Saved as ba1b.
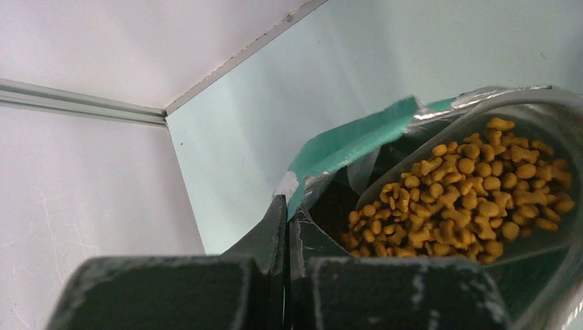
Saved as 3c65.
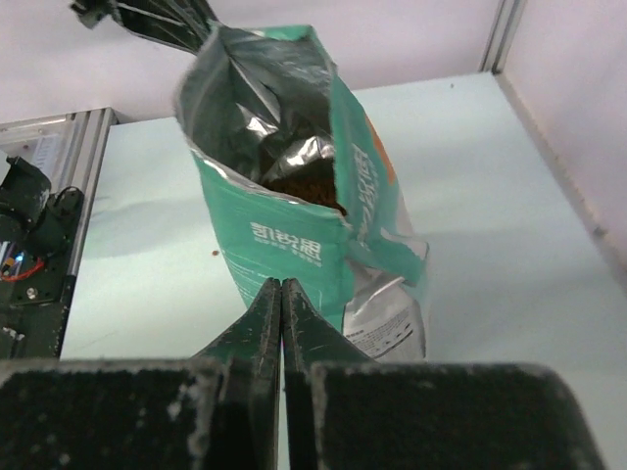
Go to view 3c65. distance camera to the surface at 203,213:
63 cm
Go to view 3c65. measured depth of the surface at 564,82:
63 cm
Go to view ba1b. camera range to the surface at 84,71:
49 cm
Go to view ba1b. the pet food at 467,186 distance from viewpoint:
13 cm
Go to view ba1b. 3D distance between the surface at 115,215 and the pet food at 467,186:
57 cm
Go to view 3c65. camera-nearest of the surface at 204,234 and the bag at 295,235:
The bag at 295,235
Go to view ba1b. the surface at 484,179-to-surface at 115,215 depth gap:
40 cm
